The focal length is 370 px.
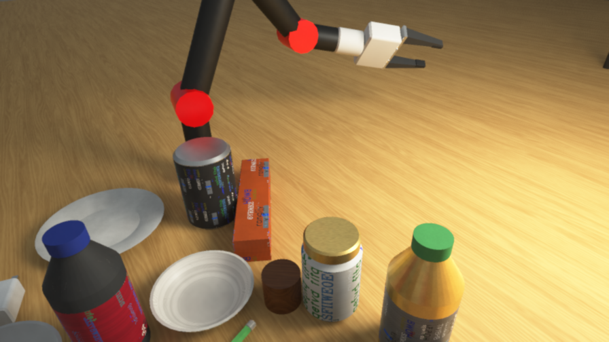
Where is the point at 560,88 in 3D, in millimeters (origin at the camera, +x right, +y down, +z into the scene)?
(644, -208, 936)

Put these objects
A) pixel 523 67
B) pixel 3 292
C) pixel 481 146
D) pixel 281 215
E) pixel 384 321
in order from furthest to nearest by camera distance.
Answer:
1. pixel 523 67
2. pixel 481 146
3. pixel 281 215
4. pixel 3 292
5. pixel 384 321

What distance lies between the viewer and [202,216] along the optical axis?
0.497 m

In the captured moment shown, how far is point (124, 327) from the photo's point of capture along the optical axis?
1.090ft

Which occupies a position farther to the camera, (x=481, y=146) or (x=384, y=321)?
(x=481, y=146)

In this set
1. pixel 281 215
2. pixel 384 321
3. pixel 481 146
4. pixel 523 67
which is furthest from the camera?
pixel 523 67

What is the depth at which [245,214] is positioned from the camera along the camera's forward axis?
1.579 feet

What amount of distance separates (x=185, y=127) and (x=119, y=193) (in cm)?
14.5

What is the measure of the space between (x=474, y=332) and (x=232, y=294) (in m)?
0.255

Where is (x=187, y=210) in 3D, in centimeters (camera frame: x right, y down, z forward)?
(-16.0, 5.4, 50.9)

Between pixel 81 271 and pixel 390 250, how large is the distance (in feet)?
1.105

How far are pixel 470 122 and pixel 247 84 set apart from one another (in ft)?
1.895

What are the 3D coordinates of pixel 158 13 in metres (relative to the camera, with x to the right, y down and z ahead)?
(-0.811, -0.875, 2.070)

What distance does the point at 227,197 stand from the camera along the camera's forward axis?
1.634 ft

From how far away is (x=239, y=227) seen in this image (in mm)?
460

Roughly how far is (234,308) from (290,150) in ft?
1.181

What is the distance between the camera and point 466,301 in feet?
1.324

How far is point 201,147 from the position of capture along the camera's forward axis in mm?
486

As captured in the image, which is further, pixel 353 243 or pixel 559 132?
pixel 559 132

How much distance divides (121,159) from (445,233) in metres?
0.608

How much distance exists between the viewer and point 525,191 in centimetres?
57.0

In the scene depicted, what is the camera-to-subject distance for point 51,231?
11.56 inches

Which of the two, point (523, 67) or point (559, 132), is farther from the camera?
point (523, 67)
